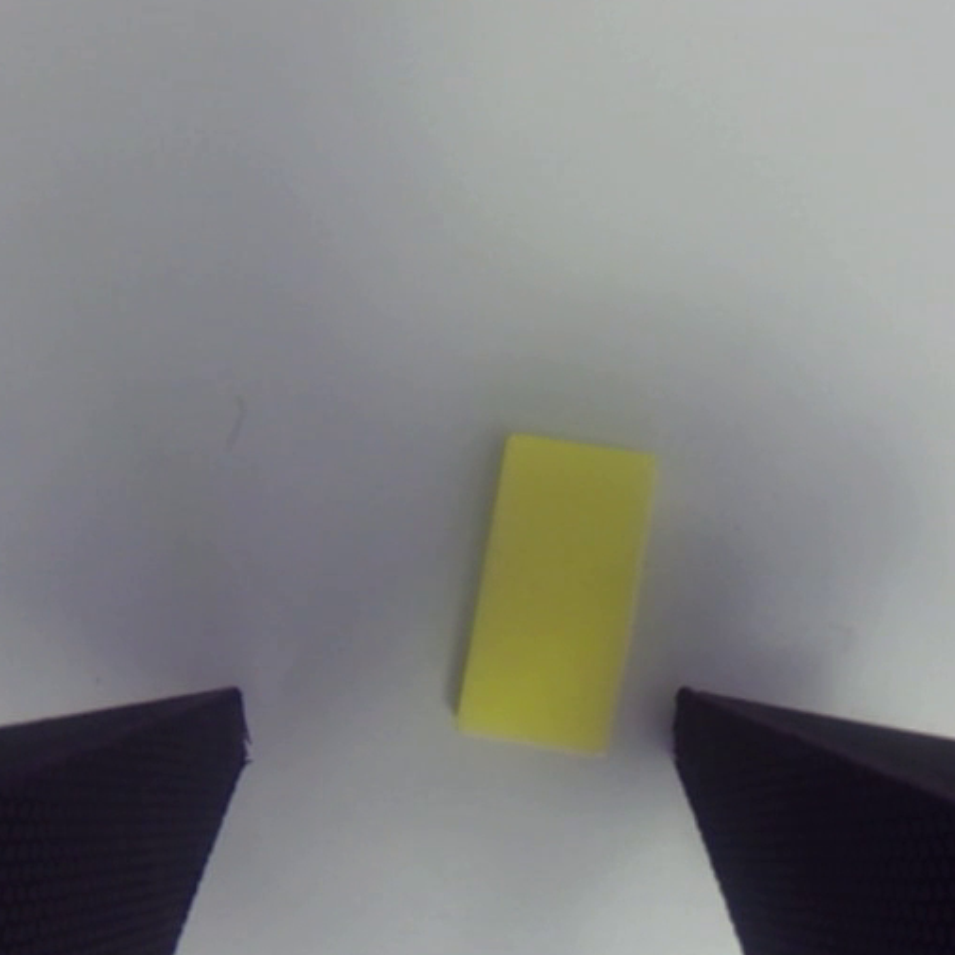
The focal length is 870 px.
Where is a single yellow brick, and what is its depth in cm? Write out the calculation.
Location: (555, 586)
Edges: (528, 745), (583, 444)
Apparent size = sqrt((583 - 528)**2 + (745 - 444)**2) = 306 px
Physical size ~ 4.2 cm
Depth = focal length * physical size / apparent size = 870 * 4.2 / 306 = 11.9 cm
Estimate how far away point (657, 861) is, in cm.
11.6
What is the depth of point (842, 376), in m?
0.118
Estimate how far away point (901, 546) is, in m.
0.115
